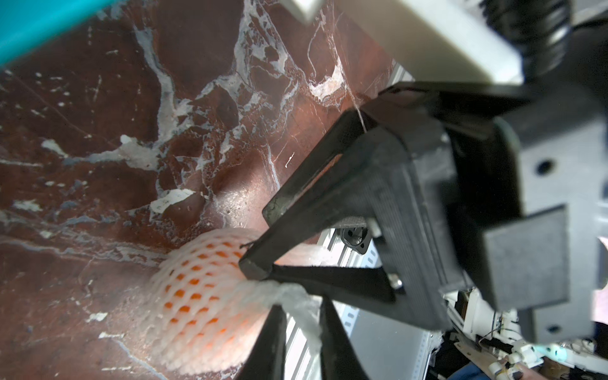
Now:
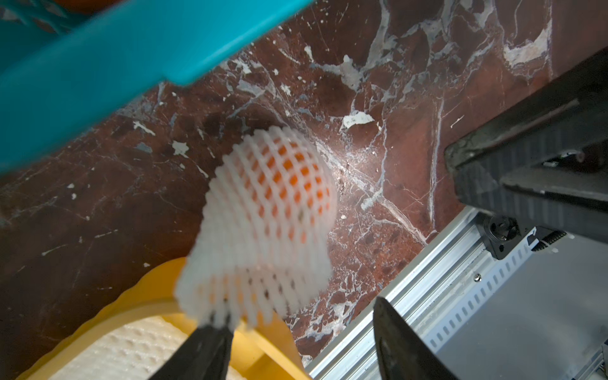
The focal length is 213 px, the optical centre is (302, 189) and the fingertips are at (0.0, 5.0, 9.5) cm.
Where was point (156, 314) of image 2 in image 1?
out of view
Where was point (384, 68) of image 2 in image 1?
[186, 135]
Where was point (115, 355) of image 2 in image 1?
out of view
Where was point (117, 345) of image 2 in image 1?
out of view
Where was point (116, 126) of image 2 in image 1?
out of view
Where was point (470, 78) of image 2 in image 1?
[288, 119]
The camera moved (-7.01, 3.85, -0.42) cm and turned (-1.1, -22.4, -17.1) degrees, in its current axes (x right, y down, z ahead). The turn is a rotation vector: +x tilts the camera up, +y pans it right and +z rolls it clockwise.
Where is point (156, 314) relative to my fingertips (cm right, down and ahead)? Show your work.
In image 1: out of view, so can't triangulate
Depth by eye ~ 9.5 cm
Right of the camera ~ -6.5 cm
Down from the camera ~ 5.2 cm
Offset = (right, down, depth) - fingertips = (-6.5, 5.2, 9.5) - (0.0, 5.0, 9.5) = (-6.5, 0.2, 0.0) cm
Would closing now pinch that exact spot? no
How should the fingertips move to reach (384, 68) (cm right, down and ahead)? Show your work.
In image 1: (186, 135)
Lens distortion: small
Corrected for the turn = (186, 135) rotated by (1.1, 22.4, 17.1) degrees = (296, 120)
Shift in x = 296 - 384 = -88 px
Pixels from centre = 296 - 302 = -6 px
Depth = (focal length * move right - pixels from centre * move ahead) / shift = (213 * (-7.01) - (-6) * (-0.42)) / (-88) = (-1493.13 - 2.52) / (-88) = -1495.65 / (-88) = 17.0 cm
Right of the camera ~ 6.5 cm
Down from the camera ~ -9.1 cm
Offset = (right, down, depth) - fingertips = (6.5, -9.1, 17.0) - (0.0, 5.0, 9.5) = (6.5, -14.1, 7.5) cm
Would closing now pinch that exact spot? no
